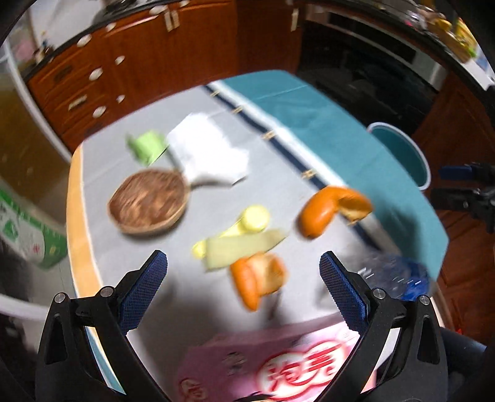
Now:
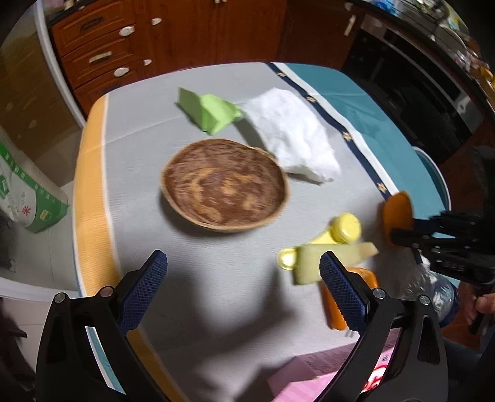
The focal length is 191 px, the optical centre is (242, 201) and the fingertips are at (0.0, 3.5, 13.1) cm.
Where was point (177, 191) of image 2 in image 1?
[121, 212]
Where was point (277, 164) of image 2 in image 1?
[182, 180]
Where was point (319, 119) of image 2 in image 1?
[230, 130]
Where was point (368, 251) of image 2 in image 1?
[276, 236]
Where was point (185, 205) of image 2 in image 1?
[126, 220]
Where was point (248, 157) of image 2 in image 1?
[168, 178]
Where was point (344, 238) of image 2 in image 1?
[250, 228]
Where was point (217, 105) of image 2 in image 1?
[151, 142]
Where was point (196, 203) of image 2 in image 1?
[134, 218]
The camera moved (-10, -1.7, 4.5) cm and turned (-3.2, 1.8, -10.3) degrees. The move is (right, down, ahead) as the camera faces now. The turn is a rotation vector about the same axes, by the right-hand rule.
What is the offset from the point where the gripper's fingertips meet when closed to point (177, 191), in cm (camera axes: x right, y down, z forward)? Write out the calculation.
Same point in image 1: (121, 212)
Lens distortion: too large to triangulate
Estimated depth ≈ 15.3 cm
Right of the camera ≈ -5.4 cm
Down from the camera ≈ -0.8 cm
From the fingertips = (right, down, depth) − fingertips = (-5.4, -0.8, 15.3) − (0.0, 3.5, 13.1) = (-5.4, -4.3, 2.2) cm
Between the fingers? no
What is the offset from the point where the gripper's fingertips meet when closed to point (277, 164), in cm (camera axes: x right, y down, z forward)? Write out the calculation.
Same point in image 1: (182, 180)
Lens distortion: small
Without the rotation = (182, 180) rotated by (3.2, -1.8, 10.3) degrees = (181, 158)
Parallax in x = 181 − 277 = -96 px
Pixels from centre = 181 − 242 = -61 px
Depth = (focal length × move right − pixels from centre × move ahead) ÷ parallax = (191 × (-10) − (-61) × 4.5) ÷ (-96) = (-1910 − (-274.5)) ÷ (-96) = -1635.5 ÷ (-96) = 17.0 cm
Right of the camera = (x − centre x) × depth ÷ focal length = (277 − 242) × 17.0 ÷ 191 = 3.1 cm
Down from the camera = (y − centre y) × depth ÷ focal length = (164 − 201) × 17.0 ÷ 191 = -3.3 cm
From the fingertips = (right, down, depth) − fingertips = (3.1, -3.3, 17.0) − (0.0, 3.5, 13.1) = (3.1, -6.8, 3.9) cm
Between the fingers? no
